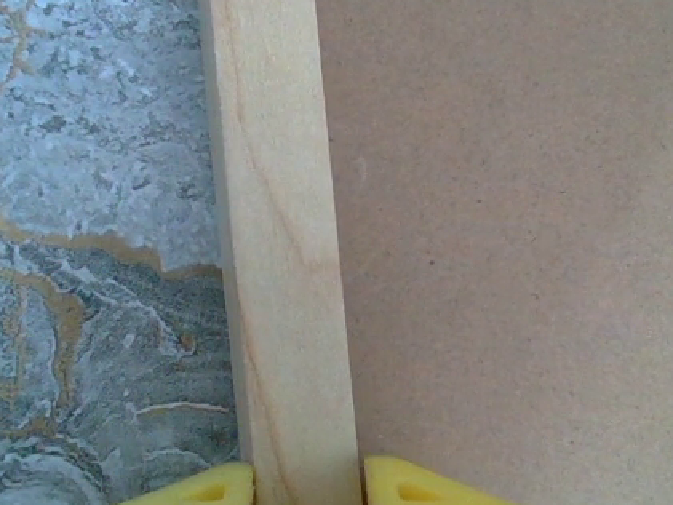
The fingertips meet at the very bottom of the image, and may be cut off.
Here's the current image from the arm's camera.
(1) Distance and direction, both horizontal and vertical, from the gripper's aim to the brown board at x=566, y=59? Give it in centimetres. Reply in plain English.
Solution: You'd go 4.5 centimeters right and 5.6 centimeters up.
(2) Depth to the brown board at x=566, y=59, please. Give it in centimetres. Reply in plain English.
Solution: About 11.1 centimeters from the camera.
